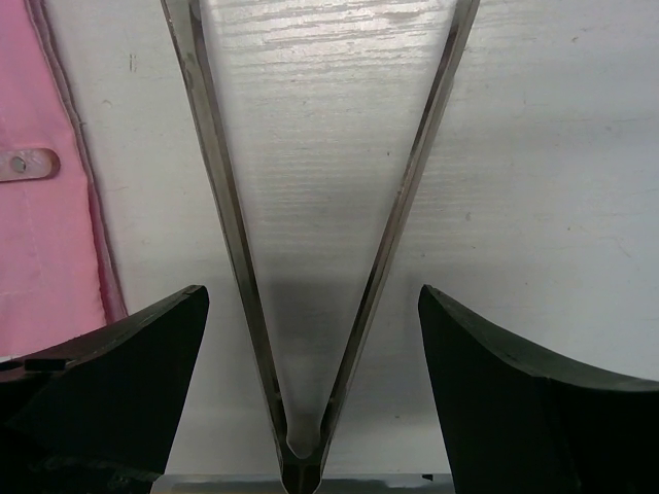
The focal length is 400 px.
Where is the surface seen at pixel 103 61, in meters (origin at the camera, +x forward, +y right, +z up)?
(0.153, -0.087, 0.074)

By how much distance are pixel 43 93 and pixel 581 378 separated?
0.195m

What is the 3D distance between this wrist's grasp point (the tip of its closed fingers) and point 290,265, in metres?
0.030

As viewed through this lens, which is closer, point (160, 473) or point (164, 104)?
point (160, 473)

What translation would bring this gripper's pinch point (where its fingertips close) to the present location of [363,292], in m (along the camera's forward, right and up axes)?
(0.028, 0.021, -0.001)

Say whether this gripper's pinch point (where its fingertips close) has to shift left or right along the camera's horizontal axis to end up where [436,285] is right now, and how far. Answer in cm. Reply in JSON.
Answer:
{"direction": "right", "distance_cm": 5.2}

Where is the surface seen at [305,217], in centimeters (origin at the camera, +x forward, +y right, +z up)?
(16.8, -1.0, 1.5)

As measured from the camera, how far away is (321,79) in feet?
0.496

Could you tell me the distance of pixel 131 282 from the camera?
18.2cm

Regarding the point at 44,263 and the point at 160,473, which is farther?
the point at 44,263

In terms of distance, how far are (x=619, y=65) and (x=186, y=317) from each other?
0.176 meters

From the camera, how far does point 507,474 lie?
80mm

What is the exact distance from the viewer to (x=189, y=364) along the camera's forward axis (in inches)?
5.32

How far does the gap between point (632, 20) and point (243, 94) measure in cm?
14.1

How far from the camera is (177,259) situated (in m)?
0.177

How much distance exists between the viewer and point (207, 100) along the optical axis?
0.156 meters

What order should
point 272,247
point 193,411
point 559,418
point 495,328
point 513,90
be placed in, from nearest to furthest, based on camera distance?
point 559,418
point 495,328
point 513,90
point 272,247
point 193,411

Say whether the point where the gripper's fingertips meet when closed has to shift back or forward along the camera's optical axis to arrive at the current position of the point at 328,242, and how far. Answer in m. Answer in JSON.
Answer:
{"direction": "forward", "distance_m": 0.021}

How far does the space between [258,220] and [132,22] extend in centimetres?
8.7

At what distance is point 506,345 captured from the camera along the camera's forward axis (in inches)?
3.61

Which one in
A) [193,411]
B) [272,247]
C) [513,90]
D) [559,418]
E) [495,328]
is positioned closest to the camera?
[559,418]

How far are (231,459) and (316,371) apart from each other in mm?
73

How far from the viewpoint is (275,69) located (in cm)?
15.1

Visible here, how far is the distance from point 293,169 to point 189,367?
84 millimetres

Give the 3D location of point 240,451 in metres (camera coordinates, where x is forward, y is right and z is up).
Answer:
(0.209, -0.047, -0.103)

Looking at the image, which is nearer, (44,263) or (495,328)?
(495,328)

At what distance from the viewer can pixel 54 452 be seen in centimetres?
6.9
